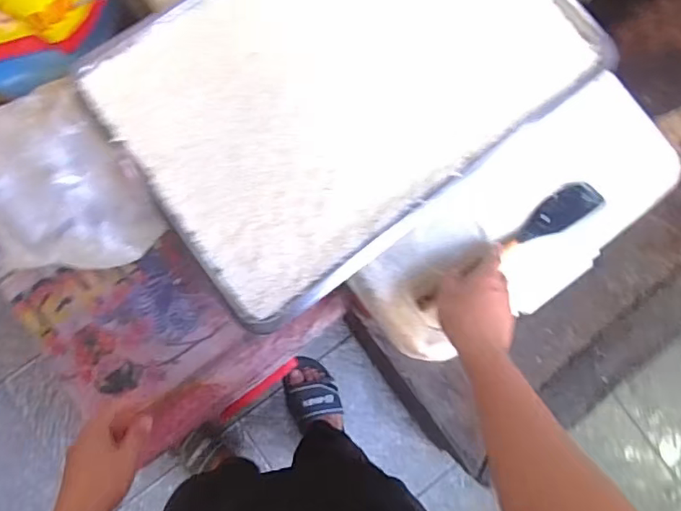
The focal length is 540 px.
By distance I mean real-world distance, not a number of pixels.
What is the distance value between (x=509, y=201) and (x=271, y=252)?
1.128 feet

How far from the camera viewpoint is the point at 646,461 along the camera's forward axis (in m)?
1.423

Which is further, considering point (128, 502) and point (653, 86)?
point (128, 502)

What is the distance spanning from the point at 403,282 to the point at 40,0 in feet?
2.091

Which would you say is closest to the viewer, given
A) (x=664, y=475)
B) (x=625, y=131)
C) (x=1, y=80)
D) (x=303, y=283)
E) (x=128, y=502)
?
(x=303, y=283)

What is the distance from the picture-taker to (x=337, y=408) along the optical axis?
126.2cm

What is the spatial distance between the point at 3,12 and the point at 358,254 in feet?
2.205

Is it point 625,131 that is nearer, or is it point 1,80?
point 625,131

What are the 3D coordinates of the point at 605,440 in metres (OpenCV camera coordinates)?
(0.632, 0.439, 1.393)

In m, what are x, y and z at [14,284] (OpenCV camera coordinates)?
(-0.505, 0.044, 0.797)

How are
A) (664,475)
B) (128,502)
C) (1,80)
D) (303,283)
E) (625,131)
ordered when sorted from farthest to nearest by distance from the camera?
(664,475)
(128,502)
(1,80)
(625,131)
(303,283)

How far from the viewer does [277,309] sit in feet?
2.016

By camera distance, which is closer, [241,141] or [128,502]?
[241,141]

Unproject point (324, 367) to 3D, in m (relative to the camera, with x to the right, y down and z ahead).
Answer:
(-0.041, 0.261, 1.304)

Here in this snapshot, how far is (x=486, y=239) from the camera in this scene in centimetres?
69.3

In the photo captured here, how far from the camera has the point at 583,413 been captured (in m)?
1.115

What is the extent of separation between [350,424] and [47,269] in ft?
2.594

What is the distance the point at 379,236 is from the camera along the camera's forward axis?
638 mm

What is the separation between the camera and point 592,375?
1.107 meters

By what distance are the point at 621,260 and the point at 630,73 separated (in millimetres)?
396

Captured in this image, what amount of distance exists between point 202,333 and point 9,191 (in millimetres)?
352

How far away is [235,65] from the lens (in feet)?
2.028

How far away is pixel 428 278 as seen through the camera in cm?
67.8
